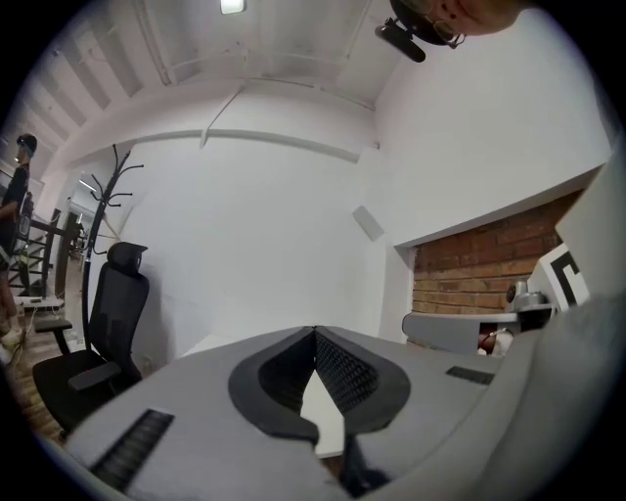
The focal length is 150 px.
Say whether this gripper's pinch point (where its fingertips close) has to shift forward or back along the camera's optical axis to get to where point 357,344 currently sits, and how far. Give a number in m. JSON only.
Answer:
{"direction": "back", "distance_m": 0.038}

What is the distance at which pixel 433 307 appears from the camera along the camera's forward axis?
2.093ft

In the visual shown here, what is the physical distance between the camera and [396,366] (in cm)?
4.6

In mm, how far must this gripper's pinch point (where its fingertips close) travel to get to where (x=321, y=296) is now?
807

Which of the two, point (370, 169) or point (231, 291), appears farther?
point (370, 169)

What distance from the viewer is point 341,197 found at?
41.83 inches

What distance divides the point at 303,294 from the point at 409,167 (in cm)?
105.5

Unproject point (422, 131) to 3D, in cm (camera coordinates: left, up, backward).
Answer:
(-68.7, 75.7, -66.3)

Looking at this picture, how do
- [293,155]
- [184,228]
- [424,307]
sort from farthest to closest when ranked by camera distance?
1. [293,155]
2. [184,228]
3. [424,307]

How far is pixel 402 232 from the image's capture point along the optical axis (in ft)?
2.643

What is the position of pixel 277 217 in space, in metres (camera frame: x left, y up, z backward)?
(0.240, 0.209, -0.927)

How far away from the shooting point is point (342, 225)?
1.014m

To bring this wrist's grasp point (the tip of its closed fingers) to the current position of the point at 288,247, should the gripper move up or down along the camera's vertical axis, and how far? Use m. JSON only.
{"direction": "up", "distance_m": 0.071}

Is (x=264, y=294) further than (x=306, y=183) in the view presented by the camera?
No

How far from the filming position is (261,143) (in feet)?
3.349

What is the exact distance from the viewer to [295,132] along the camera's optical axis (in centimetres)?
103.2

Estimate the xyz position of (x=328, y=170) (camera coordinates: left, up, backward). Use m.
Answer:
(-0.110, 0.632, -1.089)

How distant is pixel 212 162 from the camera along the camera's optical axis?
0.908 meters

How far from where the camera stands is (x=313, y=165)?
3.510ft

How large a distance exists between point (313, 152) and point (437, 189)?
962mm

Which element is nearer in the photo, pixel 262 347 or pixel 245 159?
pixel 262 347

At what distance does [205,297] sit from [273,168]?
98.5cm

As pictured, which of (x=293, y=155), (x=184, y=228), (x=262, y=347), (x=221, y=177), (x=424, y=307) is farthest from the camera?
(x=293, y=155)

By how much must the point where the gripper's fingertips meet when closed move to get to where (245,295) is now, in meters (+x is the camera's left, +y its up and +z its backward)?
(0.405, -0.210, -0.683)

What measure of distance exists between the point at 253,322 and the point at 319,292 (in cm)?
42.9

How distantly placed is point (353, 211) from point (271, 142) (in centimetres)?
88.9

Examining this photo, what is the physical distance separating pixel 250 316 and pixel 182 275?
0.506 metres
